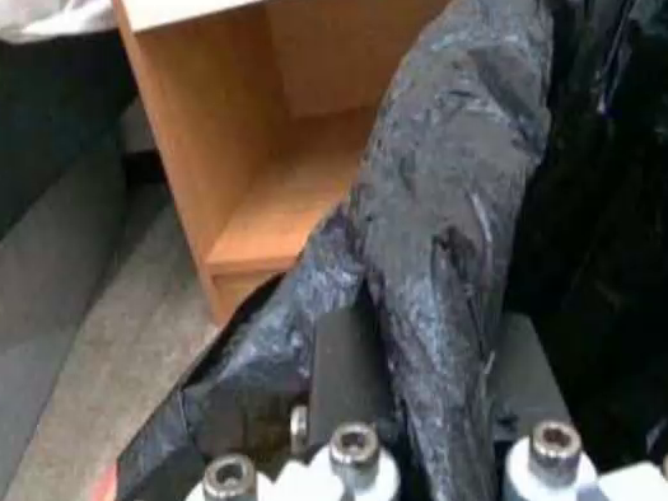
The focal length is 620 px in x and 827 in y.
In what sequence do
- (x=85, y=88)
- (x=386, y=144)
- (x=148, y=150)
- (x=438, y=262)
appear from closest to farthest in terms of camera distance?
1. (x=438, y=262)
2. (x=386, y=144)
3. (x=85, y=88)
4. (x=148, y=150)

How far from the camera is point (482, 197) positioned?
0.368 feet

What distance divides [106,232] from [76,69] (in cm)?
28.7

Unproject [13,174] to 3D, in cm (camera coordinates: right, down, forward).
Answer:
(-31.6, -5.5, 62.9)

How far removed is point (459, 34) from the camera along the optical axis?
139 mm

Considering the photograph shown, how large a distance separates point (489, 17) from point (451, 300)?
0.06 meters

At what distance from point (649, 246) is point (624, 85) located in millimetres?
41

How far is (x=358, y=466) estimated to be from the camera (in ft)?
0.29

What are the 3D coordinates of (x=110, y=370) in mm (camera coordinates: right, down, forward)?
(-269, 110, 754)

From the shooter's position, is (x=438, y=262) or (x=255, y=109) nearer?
(x=438, y=262)

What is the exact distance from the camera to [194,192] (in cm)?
71.5

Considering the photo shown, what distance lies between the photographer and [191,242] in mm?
724

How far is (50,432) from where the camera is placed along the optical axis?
69.5 centimetres

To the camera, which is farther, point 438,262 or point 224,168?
point 224,168

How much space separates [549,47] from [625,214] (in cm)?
6.2

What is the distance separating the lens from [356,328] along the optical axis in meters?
0.12

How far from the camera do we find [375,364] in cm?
11.2

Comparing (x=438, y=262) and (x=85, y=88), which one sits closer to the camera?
(x=438, y=262)

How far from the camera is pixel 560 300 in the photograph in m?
0.19

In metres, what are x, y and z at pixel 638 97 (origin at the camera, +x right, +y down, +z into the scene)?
(0.086, -0.032, 0.174)

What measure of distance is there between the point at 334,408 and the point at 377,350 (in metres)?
0.02

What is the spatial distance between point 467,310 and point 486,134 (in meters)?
0.03

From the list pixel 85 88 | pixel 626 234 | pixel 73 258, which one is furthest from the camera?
pixel 73 258
